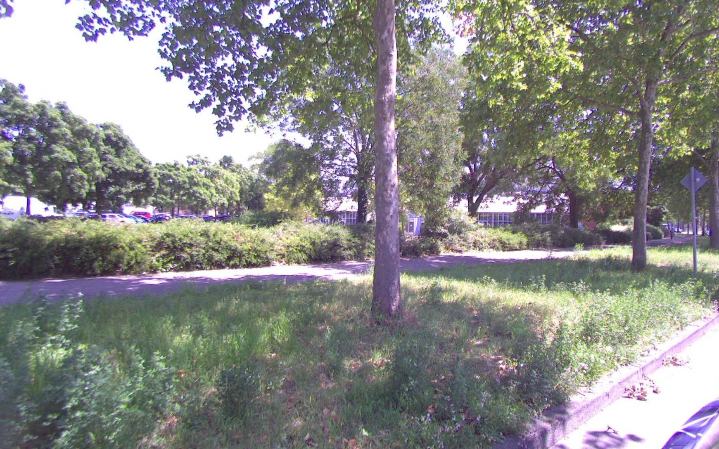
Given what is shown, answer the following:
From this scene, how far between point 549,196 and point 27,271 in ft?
129

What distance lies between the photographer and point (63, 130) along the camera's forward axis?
27786 millimetres

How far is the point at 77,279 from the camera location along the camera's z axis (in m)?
9.22

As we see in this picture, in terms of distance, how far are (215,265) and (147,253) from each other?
5.83 feet

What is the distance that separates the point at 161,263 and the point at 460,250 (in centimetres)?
1328

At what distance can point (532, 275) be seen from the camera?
412 inches

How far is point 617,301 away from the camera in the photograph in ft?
21.4

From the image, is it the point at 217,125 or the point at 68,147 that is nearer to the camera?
the point at 217,125

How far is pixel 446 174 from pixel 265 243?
9463mm

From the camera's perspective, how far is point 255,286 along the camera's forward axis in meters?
8.03

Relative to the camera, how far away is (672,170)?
1587 inches

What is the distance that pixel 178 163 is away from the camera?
2213 inches

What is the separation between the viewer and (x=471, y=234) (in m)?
22.8

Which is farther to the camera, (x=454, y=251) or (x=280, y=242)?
(x=454, y=251)

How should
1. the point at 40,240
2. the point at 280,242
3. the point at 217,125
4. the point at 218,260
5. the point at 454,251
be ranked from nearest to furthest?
the point at 217,125 < the point at 40,240 < the point at 218,260 < the point at 280,242 < the point at 454,251

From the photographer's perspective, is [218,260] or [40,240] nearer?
[40,240]

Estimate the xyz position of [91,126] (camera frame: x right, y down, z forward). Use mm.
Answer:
(-20375, -7186, 31377)

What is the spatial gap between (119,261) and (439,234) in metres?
14.1

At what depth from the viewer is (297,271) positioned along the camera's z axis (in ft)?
37.2

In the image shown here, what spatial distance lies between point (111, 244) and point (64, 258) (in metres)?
1.00

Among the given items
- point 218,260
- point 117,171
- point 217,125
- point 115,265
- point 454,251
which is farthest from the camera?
point 117,171

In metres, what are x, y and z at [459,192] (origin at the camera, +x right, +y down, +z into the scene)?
(8.15, -2.50, 33.22)

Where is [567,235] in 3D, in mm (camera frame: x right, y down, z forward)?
(13506, 717, 26529)
